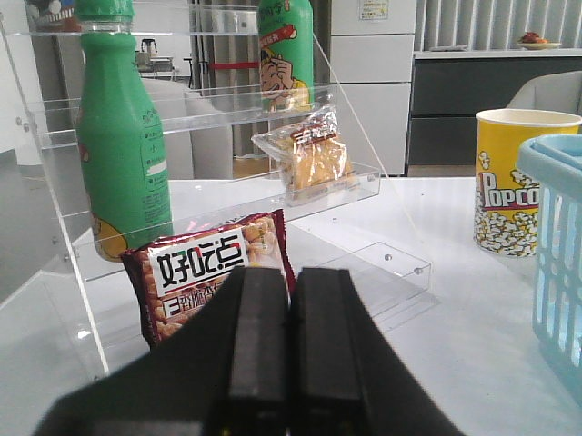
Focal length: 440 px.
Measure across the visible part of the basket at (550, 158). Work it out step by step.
Physical span ≈ 19.6 cm
Opposite edges: (549, 135), (549, 363)
Apparent span = 363 - 135 = 228 px
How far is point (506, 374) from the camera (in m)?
0.38
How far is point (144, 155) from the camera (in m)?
0.35
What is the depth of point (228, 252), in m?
0.37
